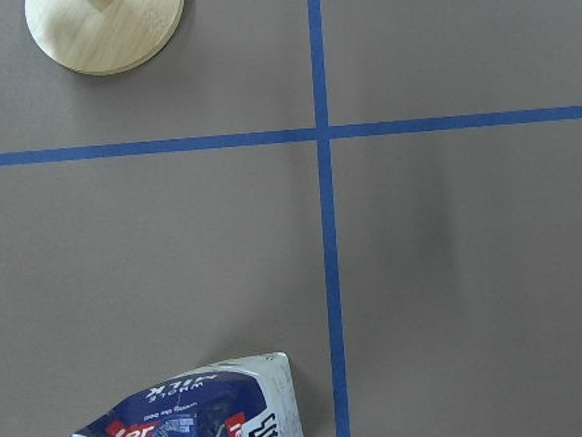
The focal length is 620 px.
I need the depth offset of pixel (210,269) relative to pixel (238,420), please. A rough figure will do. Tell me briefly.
The difference in camera distance, pixel (210,269) minus pixel (238,420), is 16 centimetres.
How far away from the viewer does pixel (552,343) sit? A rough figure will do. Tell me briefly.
The z-distance from the camera to pixel (552,343) is 43 centimetres.
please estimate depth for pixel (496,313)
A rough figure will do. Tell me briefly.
From where the picture was taken, pixel (496,313) is about 44 centimetres away.
